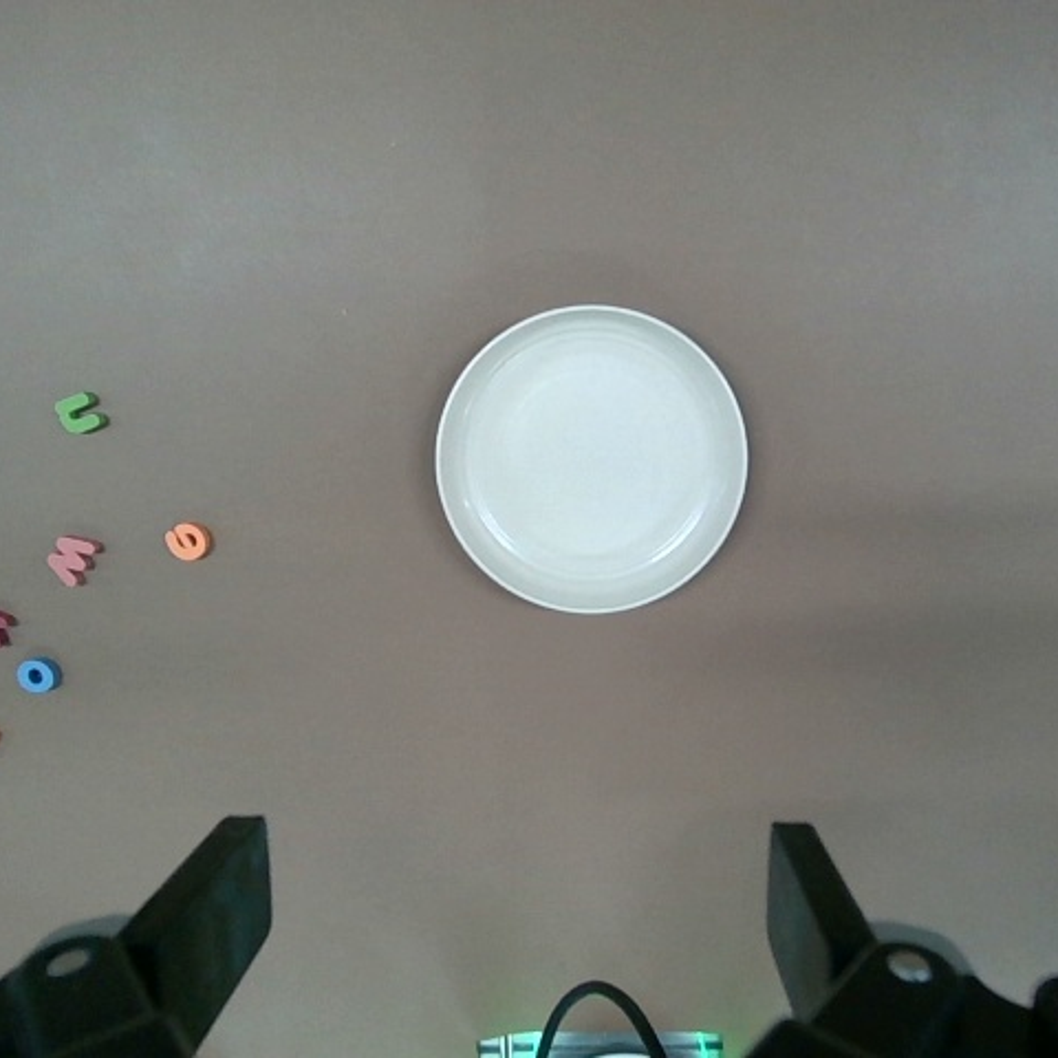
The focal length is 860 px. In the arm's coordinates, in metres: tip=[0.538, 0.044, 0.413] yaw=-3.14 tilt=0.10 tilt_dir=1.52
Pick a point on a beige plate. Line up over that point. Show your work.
Beige plate: at (594, 461)
Spot straight below the gripper: (563, 488)
Gap right in the image ~ 0.020 m
Gap up in the image ~ 0.018 m
Image right, in the arm's axes = (cos(yaw), sin(yaw)) = (cos(-3.14), sin(-3.14)) = (-1.000, -0.002)
Image up, in the arm's axes = (-sin(yaw), cos(yaw)) = (0.002, -1.000)
Move = gap right * image right + gap up * image up = 0.020 * (-1.000, -0.002) + 0.018 * (0.002, -1.000) = (-0.020, -0.018) m
Target = tip + move = (0.538, 0.044) + (-0.020, -0.018) = (0.518, 0.026) m
Distance to move = sqrt((-0.020)**2 + (-0.018)**2) = 0.027 m
Already lined up (within 0.02 m)? 0.027 >= 0.02, so no
